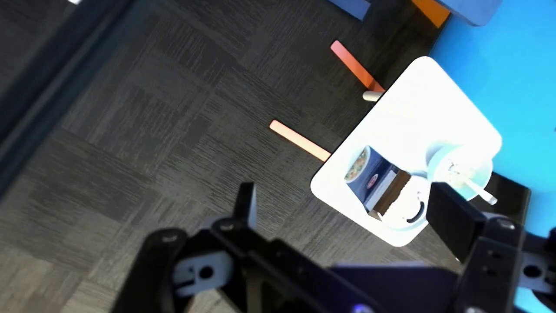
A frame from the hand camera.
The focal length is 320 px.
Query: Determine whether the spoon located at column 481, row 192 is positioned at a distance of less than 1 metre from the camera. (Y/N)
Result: Y
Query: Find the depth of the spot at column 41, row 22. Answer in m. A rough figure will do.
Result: About 1.1 metres
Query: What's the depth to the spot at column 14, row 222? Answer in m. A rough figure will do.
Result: About 1.3 metres
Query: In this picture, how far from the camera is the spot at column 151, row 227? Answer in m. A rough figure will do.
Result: About 1.4 metres
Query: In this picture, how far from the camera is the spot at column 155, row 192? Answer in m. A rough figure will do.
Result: About 1.4 metres
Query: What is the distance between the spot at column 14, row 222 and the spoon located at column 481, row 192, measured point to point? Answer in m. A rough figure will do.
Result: About 1.7 metres
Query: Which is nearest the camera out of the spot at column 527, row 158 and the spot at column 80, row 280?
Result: The spot at column 527, row 158
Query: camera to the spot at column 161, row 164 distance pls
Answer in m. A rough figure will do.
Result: About 1.3 metres
